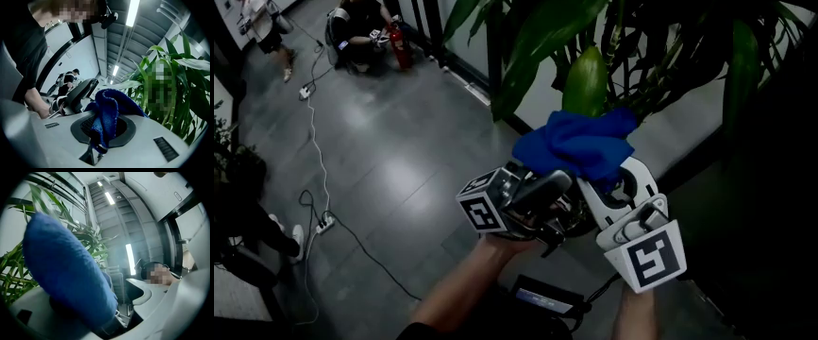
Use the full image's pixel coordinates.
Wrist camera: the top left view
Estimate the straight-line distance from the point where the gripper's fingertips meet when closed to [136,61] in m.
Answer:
2.728

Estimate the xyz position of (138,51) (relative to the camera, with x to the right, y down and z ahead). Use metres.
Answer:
(1.388, -1.306, 1.575)

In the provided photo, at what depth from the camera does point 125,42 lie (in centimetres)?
155.4

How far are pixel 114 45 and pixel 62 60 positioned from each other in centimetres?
229.4

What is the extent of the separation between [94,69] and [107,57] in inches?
63.97

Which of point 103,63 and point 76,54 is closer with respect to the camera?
point 76,54

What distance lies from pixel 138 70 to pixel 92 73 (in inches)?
164.04

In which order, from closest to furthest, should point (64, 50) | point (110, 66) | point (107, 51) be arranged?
point (64, 50), point (107, 51), point (110, 66)

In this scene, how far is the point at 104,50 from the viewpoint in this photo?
2129mm

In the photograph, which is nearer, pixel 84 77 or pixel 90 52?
pixel 90 52

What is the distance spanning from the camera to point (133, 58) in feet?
6.783

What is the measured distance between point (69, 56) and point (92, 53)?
1551 millimetres

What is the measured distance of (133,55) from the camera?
1914 mm

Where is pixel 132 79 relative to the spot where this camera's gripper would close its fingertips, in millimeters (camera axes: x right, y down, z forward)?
(182, -80, 184)

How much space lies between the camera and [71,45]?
145.2 cm

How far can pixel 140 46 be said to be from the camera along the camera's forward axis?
1.357m

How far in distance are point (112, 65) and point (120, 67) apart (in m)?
0.574

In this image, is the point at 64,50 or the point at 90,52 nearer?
the point at 64,50

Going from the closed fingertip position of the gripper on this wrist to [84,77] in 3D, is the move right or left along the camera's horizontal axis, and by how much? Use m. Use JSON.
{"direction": "left", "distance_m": 1.462}

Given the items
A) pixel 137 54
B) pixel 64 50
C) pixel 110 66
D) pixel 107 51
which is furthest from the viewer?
pixel 110 66

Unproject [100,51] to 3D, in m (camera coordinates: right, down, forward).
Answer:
(-0.197, -1.658, 2.270)

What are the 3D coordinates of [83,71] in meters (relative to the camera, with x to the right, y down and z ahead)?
(-1.363, -0.769, 3.055)

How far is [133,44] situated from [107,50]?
1.408 metres

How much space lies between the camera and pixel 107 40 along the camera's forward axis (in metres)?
1.870

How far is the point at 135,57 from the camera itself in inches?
76.63

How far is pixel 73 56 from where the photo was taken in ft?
6.098
